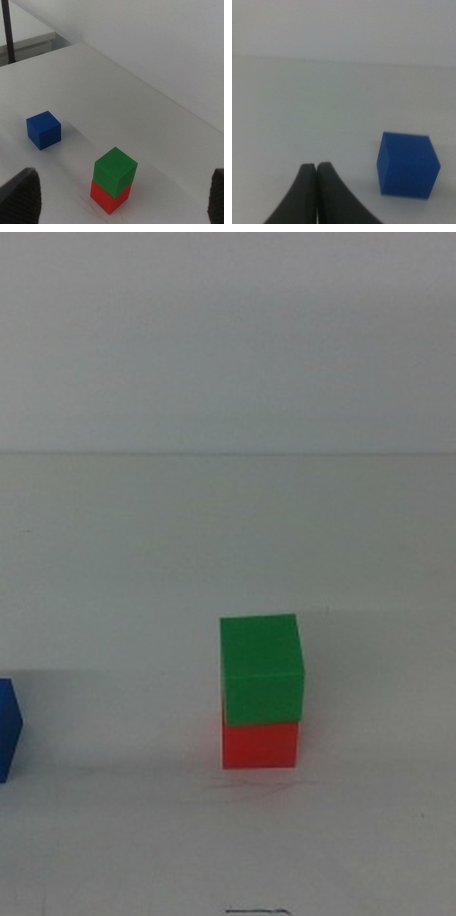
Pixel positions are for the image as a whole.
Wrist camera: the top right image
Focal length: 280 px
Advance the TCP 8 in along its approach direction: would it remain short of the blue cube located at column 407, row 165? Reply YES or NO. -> NO.
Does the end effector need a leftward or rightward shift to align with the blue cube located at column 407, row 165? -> Right.
